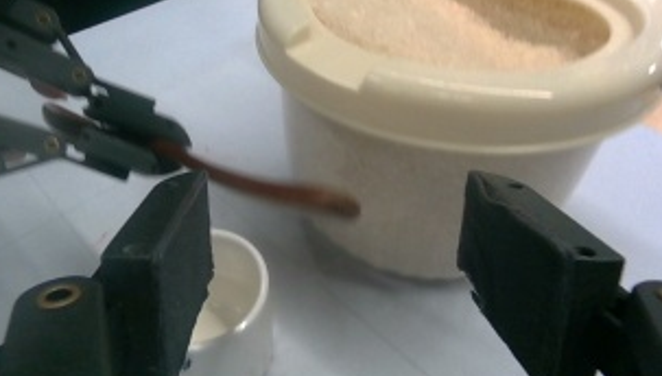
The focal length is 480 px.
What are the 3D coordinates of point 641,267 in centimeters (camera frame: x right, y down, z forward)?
(19.1, 4.9, 30.8)

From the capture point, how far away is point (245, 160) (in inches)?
14.49

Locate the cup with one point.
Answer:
(230, 329)

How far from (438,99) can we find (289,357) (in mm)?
162

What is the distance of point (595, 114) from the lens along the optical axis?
0.187m

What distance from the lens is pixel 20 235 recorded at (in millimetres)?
308

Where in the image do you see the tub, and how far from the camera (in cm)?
[466, 81], 17.8 cm

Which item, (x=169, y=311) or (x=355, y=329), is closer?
(x=169, y=311)

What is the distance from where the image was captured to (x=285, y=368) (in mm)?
254

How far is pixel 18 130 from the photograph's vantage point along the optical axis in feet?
0.501

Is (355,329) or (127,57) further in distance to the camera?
(127,57)

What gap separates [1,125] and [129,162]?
1.70 inches

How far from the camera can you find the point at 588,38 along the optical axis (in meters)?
0.240

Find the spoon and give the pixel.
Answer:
[280, 191]

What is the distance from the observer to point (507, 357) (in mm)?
264

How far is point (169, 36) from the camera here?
49.7 cm

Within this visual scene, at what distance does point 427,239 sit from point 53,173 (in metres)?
0.284

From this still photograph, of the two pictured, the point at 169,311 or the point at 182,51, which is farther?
the point at 182,51

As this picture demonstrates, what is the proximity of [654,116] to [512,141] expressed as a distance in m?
0.358

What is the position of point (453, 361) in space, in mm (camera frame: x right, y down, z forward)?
(65, 93, 261)
